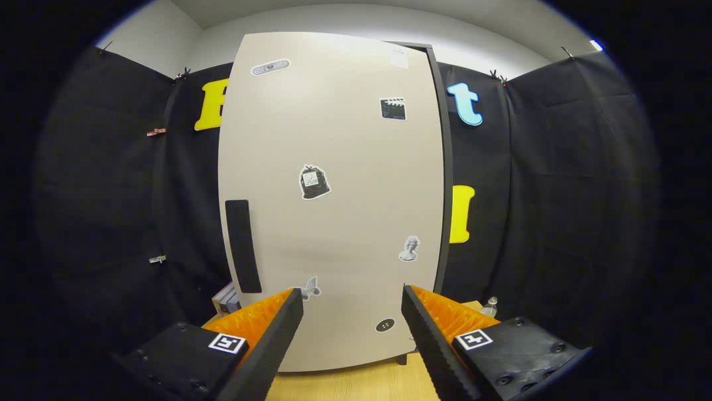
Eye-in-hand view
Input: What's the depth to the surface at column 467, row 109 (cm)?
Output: 81.9cm
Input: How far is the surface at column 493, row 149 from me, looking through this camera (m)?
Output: 0.841m
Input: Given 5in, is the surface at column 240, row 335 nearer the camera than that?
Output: Yes
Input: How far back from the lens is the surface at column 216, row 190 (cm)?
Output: 74.9cm
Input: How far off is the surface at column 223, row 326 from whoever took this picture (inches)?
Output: 3.1in
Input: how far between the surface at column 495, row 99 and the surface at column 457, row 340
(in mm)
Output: 1203mm
